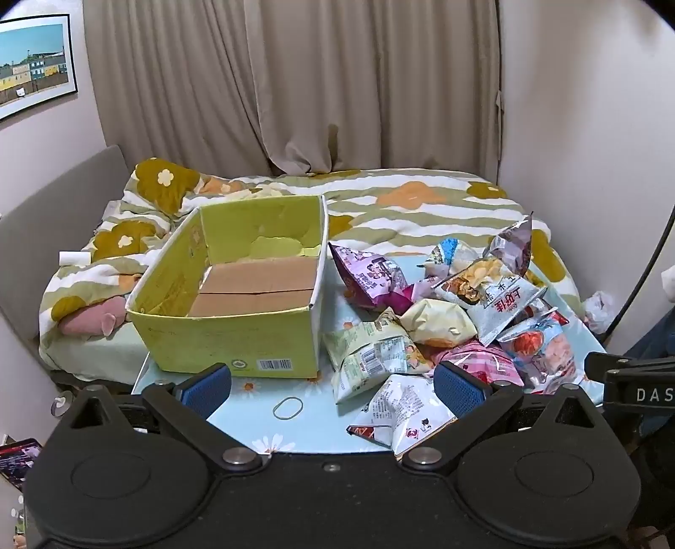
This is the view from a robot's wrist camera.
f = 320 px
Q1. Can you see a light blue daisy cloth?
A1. yes

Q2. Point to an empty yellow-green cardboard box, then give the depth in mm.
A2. (236, 321), 325 mm

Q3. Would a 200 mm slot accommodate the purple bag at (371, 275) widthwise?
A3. yes

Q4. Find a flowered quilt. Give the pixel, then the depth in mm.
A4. (401, 203), 1164 mm

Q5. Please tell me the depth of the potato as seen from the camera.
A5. I don't see the potato anywhere in the frame.

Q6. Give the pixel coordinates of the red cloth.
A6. I'd need a view that shows the red cloth, and this one doesn't.

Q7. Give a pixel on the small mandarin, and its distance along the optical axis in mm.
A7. I can't spot any small mandarin.

